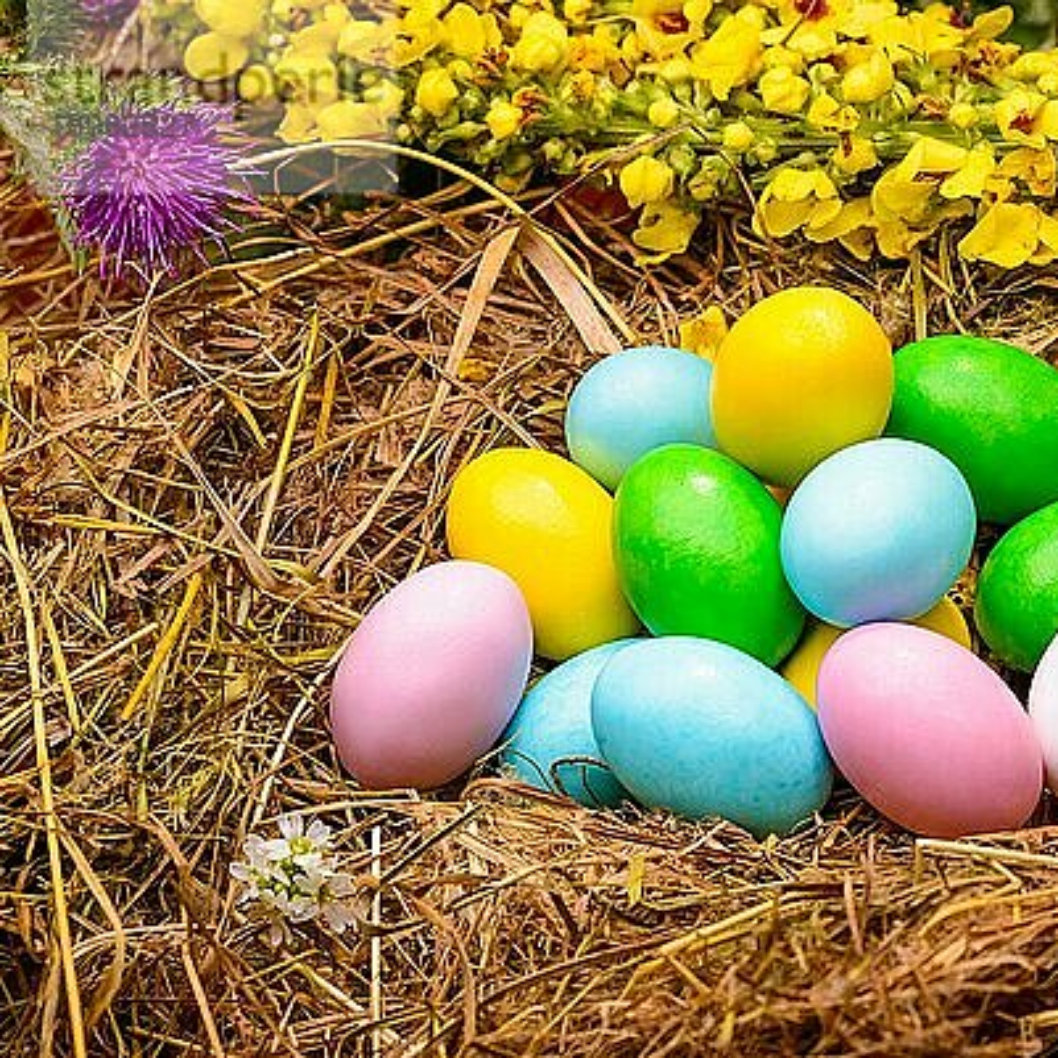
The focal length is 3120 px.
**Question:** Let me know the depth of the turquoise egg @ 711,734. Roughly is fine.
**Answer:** 0.69 m

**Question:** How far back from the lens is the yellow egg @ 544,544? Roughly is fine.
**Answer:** 0.74 m

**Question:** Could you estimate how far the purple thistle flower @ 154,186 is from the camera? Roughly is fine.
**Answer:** 0.78 m

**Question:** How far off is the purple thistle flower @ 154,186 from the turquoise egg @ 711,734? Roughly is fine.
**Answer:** 0.21 m

